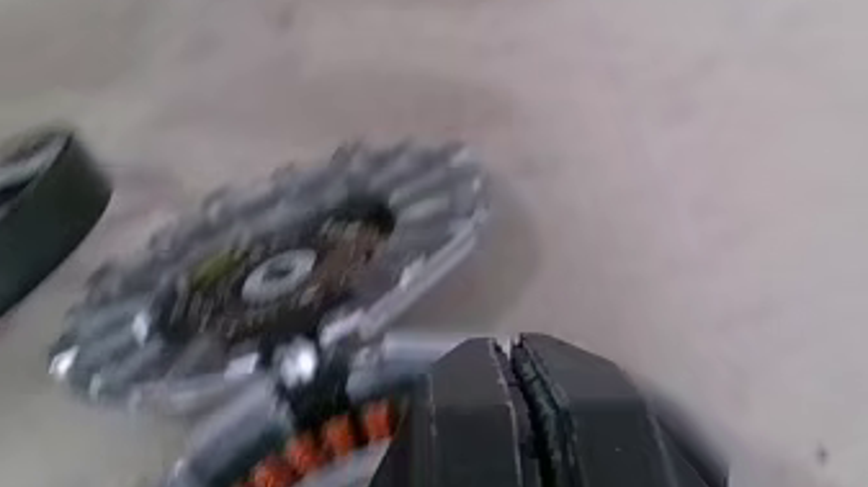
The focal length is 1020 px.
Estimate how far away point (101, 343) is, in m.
0.17
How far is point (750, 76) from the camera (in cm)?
21.2
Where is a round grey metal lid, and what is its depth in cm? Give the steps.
Pixel: (318, 253)
Endpoints: (53, 367), (485, 184)
Size in pixels = sqrt((485 - 53)**2 + (367 - 184)**2) = 469 px
Physical size ~ 8.2 cm
Depth = focal length * physical size / size in pixels = 1020 * 8.2 / 469 = 17.8 cm
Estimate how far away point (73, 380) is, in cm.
17.0
